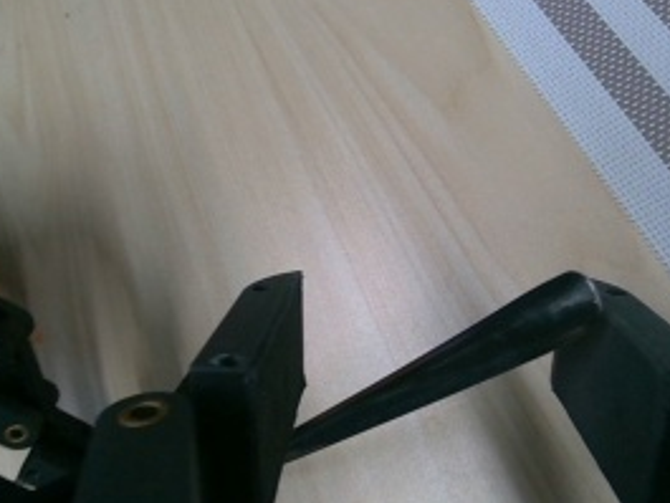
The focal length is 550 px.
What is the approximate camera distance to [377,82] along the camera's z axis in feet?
0.614

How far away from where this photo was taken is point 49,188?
25.0 cm

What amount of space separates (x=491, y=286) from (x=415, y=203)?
0.036 m

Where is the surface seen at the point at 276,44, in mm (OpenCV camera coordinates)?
(-22, -78, 213)

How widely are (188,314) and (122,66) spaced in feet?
0.408

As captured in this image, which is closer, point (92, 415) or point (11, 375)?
point (11, 375)

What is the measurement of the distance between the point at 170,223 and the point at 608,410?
17.1cm

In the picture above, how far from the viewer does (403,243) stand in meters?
0.166

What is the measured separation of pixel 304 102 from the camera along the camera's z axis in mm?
199

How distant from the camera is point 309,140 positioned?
19.3 cm

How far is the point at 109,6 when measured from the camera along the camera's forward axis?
26.8 centimetres

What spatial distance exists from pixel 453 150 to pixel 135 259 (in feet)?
0.414

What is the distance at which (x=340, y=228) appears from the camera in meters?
0.177

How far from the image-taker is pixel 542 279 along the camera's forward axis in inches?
5.66

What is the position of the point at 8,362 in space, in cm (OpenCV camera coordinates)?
(-7.9, 2.7, 13.7)

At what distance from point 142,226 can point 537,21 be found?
157 mm

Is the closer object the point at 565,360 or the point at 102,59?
the point at 565,360

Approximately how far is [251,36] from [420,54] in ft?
0.243

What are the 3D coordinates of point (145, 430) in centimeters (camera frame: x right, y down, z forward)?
(-2.2, 2.1, 6.5)

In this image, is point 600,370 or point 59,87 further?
point 59,87

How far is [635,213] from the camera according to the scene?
13.8 cm

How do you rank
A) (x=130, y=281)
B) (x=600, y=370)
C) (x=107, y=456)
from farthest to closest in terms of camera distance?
1. (x=130, y=281)
2. (x=600, y=370)
3. (x=107, y=456)

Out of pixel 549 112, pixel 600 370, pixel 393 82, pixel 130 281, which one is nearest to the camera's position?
pixel 600 370
